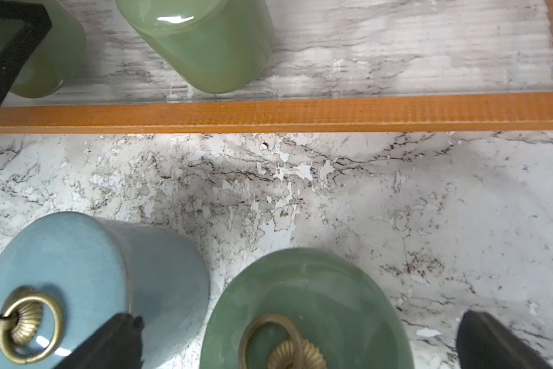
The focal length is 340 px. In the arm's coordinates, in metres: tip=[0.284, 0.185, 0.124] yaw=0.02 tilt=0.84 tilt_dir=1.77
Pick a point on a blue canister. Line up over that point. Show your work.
Blue canister: pixel (81, 269)
Where the gripper would land: (304, 326)
Gap right in the picture ≈ -0.094 m
Gap up in the picture ≈ 0.017 m
Picture right, in the arm's axes = (cos(yaw), sin(yaw)) = (cos(0.02), sin(0.02)) = (1.000, 0.020)
Picture up, in the arm's axes = (-sin(yaw), cos(yaw)) = (-0.020, 1.000)
Move = gap right · picture right + gap up · picture up = -0.094 · (1.000, 0.020) + 0.017 · (-0.020, 1.000) = (-0.094, 0.015) m
Goal = tip + move = (0.284, 0.185) + (-0.094, 0.015) = (0.190, 0.200) m
Distance to move = √((-0.094)² + 0.015²) = 0.095 m
Lined up to begin with (within 0.02 m)? 0.095 ≥ 0.02, so no
